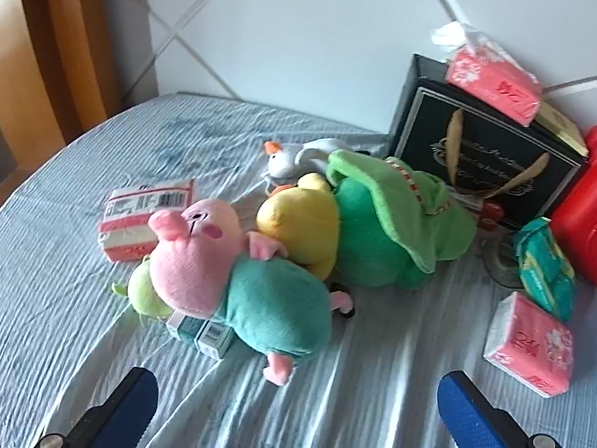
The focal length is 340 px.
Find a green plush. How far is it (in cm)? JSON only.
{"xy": [401, 218], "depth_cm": 31.2}
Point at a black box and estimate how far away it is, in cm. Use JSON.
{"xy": [499, 148], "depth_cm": 37.6}
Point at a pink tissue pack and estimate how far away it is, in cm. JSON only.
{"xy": [530, 345], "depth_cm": 31.6}
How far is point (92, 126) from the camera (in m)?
0.60
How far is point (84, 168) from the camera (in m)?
0.47
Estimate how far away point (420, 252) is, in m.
0.33
